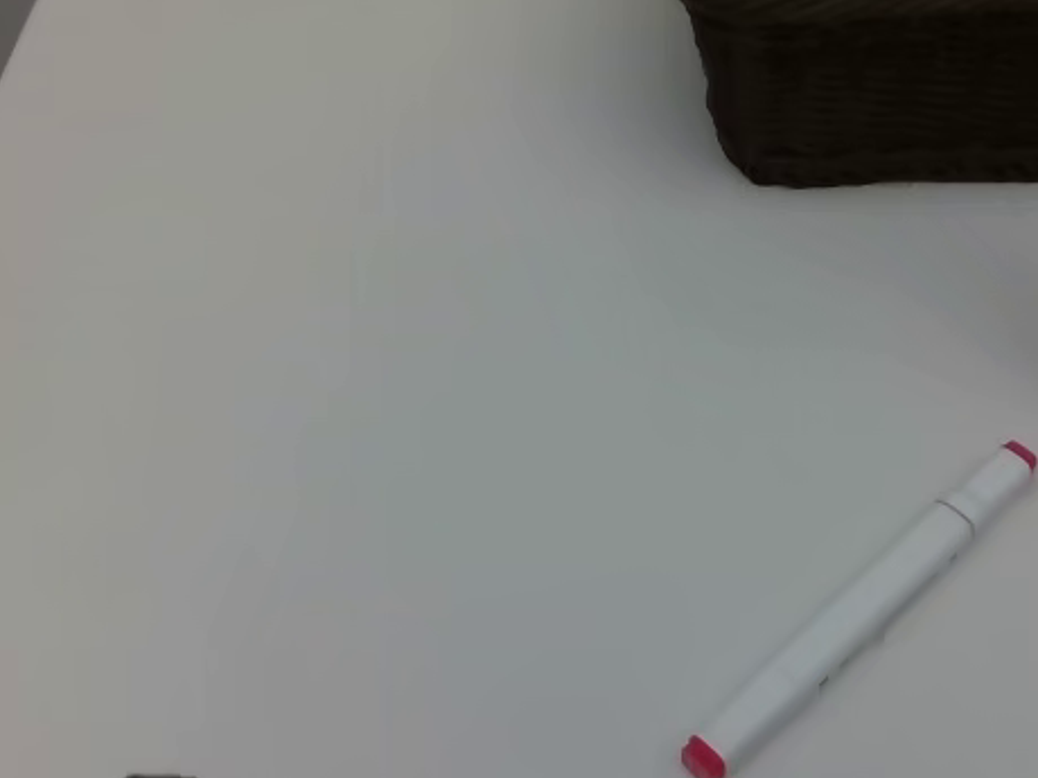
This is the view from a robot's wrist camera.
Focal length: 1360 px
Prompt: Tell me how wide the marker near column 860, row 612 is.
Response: Roughly 1.6 centimeters

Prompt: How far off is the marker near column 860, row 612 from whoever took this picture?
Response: Roughly 38.4 centimeters

